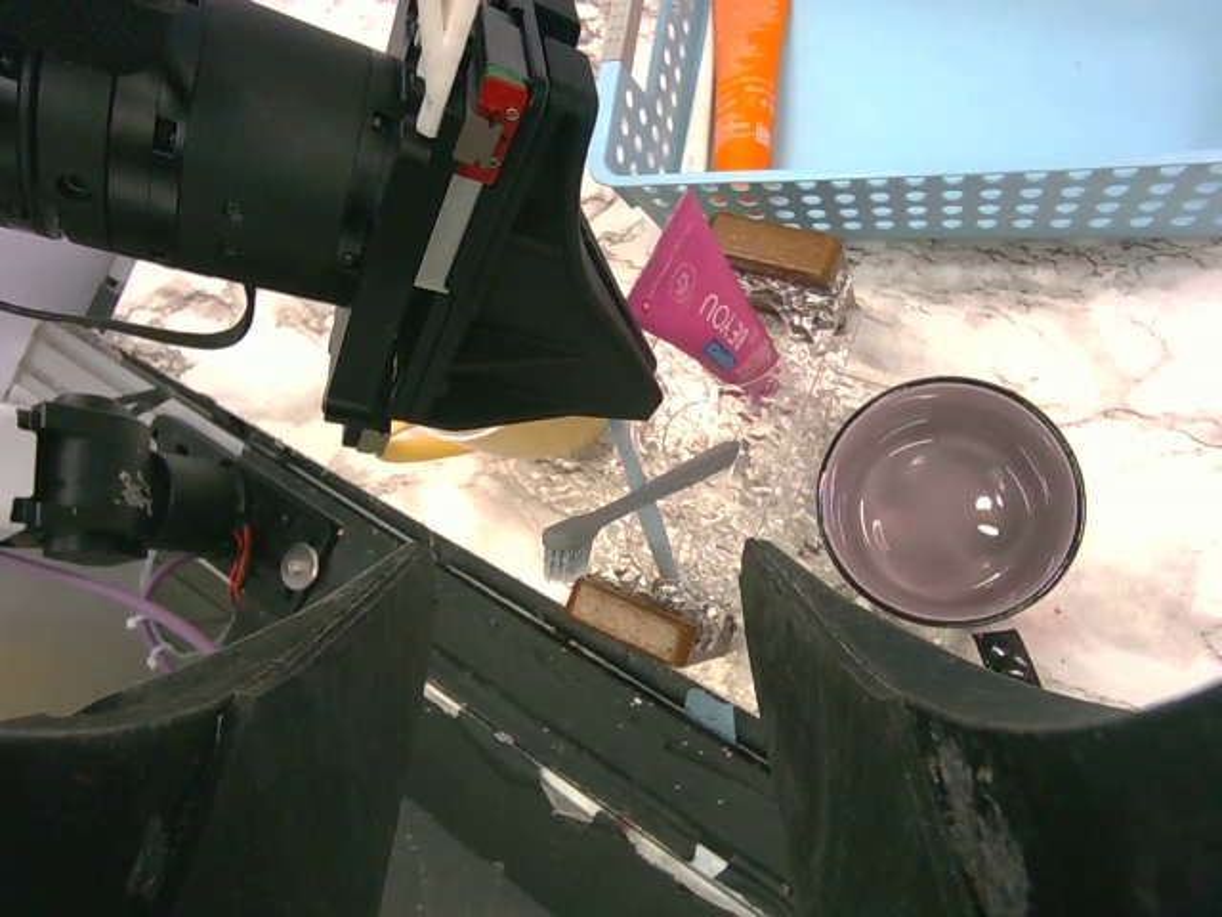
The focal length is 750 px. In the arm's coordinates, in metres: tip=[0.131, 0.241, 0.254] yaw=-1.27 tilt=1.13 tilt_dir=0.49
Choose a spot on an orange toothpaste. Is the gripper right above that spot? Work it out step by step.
Orange toothpaste: at (749, 138)
Spot straight below the gripper: (800, 600)
Error right in the image ≈ -0.002 m
Error up in the image ≈ 0.232 m
Image right, in the arm's axes = (cos(yaw), sin(yaw)) = (cos(-1.27), sin(-1.27)) = (0.296, -0.955)
Image up, in the arm's axes = (-sin(yaw), cos(yaw)) = (0.955, 0.296)
Move = error right * image right + error up * image up = -0.002 * (0.296, -0.955) + 0.232 * (0.955, 0.296) = (0.221, 0.071) m
Goal = tip + move = (0.131, 0.241) + (0.221, 0.071) = (0.352, 0.312) m
Length of the move = sqrt(0.221^2 + 0.071^2) = 0.232 m
Lined up (within 0.02 m)? 0.232 >= 0.02, so no
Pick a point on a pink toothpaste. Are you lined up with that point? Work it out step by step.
Pink toothpaste: at (690, 300)
Spot straight below the gripper: (800, 600)
Error right in the image ≈ -0.008 m
Error up in the image ≈ 0.102 m
Image right, in the arm's axes = (cos(yaw), sin(yaw)) = (cos(-1.27), sin(-1.27)) = (0.296, -0.955)
Image up, in the arm's axes = (-sin(yaw), cos(yaw)) = (0.955, 0.296)
Move = error right * image right + error up * image up = -0.008 * (0.296, -0.955) + 0.102 * (0.955, 0.296) = (0.095, 0.038) m
Goal = tip + move = (0.131, 0.241) + (0.095, 0.038) = (0.226, 0.279) m
Length of the move = sqrt(0.095^2 + 0.038^2) = 0.102 m
Lined up (within 0.02 m)? 0.102 >= 0.02, so no
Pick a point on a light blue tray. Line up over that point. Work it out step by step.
Light blue tray: at (940, 119)
Spot straight below the gripper: (800, 600)
Error right in the image ≈ 0.089 m
Error up in the image ≈ 0.234 m
Image right, in the arm's axes = (cos(yaw), sin(yaw)) = (cos(-1.27), sin(-1.27)) = (0.296, -0.955)
Image up, in the arm's axes = (-sin(yaw), cos(yaw)) = (0.955, 0.296)
Move = error right * image right + error up * image up = 0.089 * (0.296, -0.955) + 0.234 * (0.955, 0.296) = (0.250, -0.016) m
Goal = tip + move = (0.131, 0.241) + (0.250, -0.016) = (0.381, 0.225) m
Length of the move = sqrt(0.250^2 + (-0.016)^2) = 0.251 m
Lined up before moving (within 0.02 m)? 0.251 >= 0.02, so no
